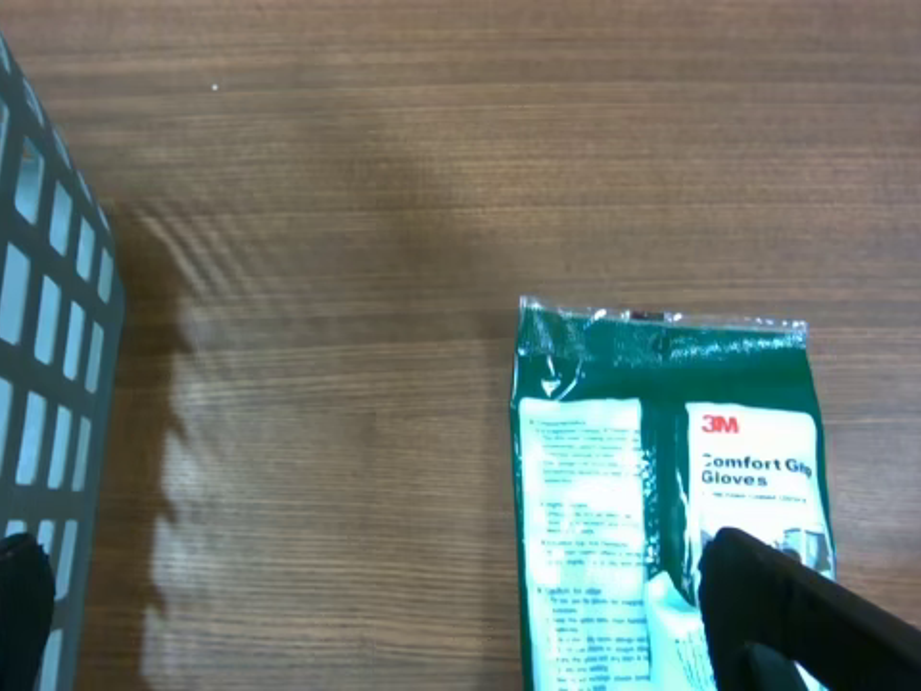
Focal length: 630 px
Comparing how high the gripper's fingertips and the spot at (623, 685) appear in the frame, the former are higher.
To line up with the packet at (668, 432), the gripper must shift right.
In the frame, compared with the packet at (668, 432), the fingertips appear lower.
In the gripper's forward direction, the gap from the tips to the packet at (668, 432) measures 6.0 in.
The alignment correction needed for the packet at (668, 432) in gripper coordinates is 4.9 in to the right and 3.1 in down.
